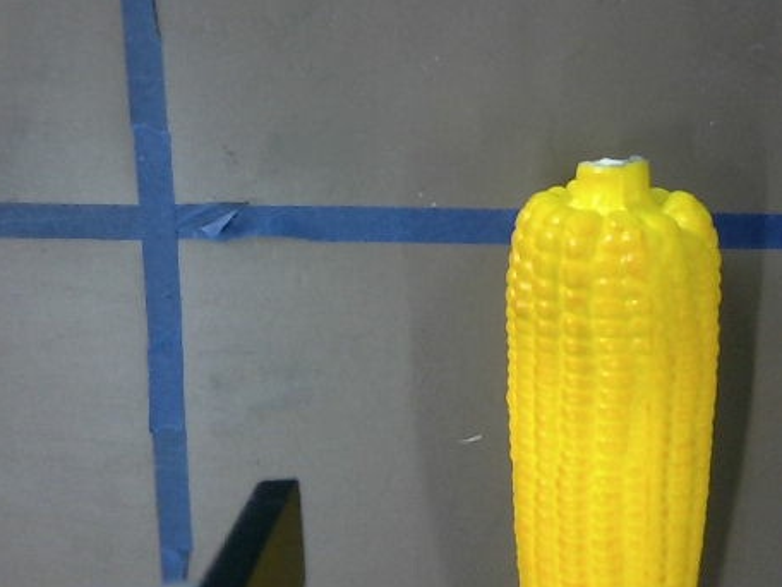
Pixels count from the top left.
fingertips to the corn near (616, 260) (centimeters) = 5
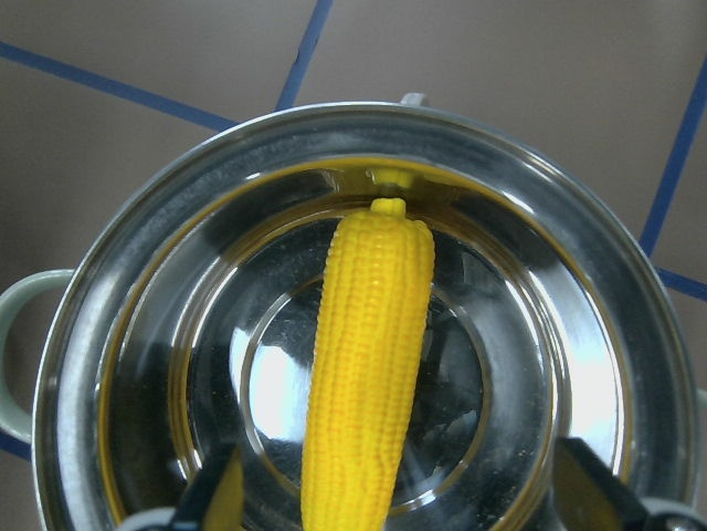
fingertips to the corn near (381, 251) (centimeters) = 9
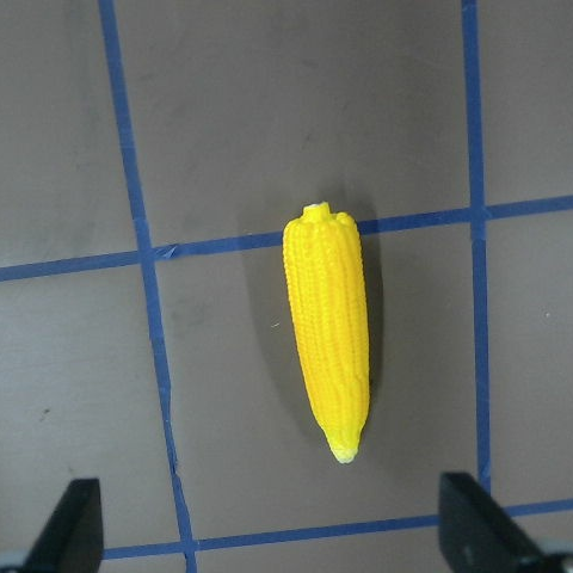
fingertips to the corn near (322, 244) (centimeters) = 21
